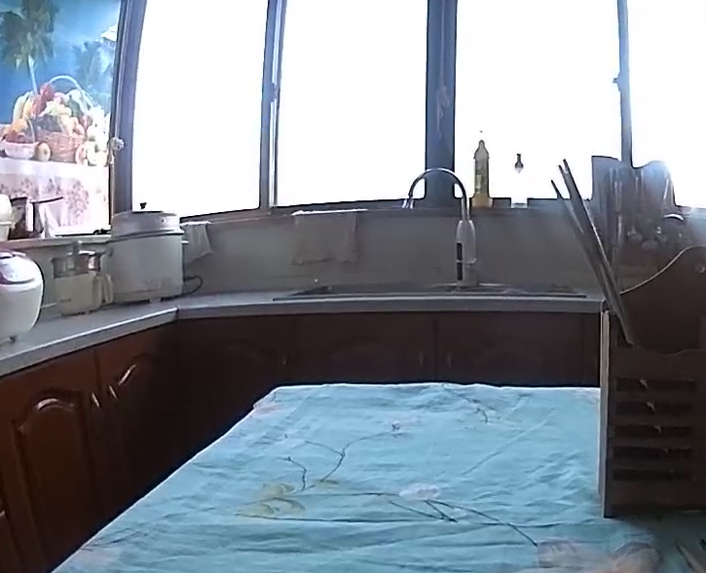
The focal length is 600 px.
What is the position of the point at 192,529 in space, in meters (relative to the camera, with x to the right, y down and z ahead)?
(-0.114, 0.155, 0.371)

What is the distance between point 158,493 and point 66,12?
2218 mm

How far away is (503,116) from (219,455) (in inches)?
72.52

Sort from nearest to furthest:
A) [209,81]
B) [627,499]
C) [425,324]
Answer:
[627,499] < [425,324] < [209,81]

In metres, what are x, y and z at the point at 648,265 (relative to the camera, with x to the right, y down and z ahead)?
(0.855, -0.091, 1.628)

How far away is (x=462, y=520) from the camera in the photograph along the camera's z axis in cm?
36.1

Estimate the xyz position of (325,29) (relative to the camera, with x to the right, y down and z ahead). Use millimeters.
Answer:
(-151, -1020, 2235)

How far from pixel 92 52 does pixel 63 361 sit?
5.216ft

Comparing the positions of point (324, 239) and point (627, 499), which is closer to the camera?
point (627, 499)

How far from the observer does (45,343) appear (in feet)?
3.712

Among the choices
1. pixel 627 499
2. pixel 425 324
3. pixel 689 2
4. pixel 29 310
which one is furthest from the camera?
pixel 689 2

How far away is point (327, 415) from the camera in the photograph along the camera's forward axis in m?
0.633

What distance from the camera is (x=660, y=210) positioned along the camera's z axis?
63.51 inches

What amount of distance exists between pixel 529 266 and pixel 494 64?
2.602 feet

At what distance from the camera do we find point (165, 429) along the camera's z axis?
151.0cm

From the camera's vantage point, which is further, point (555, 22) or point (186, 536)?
point (555, 22)

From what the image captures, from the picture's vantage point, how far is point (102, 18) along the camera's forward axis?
7.236 ft

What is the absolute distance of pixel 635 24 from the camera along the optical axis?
1.940m

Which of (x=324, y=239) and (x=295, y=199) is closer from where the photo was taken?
(x=324, y=239)

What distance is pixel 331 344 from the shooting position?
1.490 m

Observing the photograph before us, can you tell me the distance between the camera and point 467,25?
2098 mm

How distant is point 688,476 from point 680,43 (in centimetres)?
212.5

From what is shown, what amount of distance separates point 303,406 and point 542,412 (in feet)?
0.880
